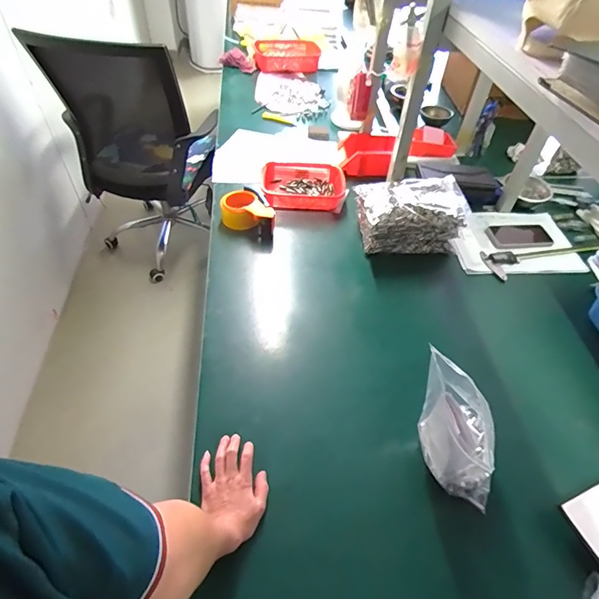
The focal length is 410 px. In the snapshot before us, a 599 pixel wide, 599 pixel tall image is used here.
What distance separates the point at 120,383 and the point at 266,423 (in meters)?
1.48

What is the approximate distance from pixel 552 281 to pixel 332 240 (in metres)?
0.53

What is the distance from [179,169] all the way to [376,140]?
81.7 centimetres

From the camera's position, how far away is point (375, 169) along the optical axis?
118.8 centimetres

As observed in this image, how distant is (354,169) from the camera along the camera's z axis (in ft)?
3.85

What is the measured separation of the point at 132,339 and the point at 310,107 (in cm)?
131.3

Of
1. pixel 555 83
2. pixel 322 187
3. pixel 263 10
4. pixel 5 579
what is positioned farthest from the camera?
pixel 263 10

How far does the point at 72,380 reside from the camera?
192.2 centimetres

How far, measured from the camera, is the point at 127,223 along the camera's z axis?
2038 mm

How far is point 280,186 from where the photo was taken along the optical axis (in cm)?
113.1

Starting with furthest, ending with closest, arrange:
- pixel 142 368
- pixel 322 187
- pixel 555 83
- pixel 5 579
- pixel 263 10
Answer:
pixel 263 10 → pixel 142 368 → pixel 322 187 → pixel 555 83 → pixel 5 579

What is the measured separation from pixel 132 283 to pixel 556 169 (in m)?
1.77

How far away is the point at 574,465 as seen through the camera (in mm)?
648

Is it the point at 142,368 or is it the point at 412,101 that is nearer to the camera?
the point at 412,101

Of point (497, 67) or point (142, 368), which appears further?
point (142, 368)

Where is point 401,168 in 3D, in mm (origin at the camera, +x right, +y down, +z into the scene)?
(244, -313, 955)

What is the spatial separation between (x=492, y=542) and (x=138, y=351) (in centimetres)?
169.4

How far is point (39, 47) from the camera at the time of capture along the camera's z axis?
1189mm

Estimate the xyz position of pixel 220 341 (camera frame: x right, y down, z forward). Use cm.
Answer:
(-14.9, 7.8, 77.8)

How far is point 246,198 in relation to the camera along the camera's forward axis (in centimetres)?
98.8

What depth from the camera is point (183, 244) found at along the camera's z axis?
207.1 cm

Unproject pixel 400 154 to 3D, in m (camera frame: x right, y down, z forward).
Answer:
(0.232, -0.335, 0.924)

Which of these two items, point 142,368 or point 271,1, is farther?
point 271,1
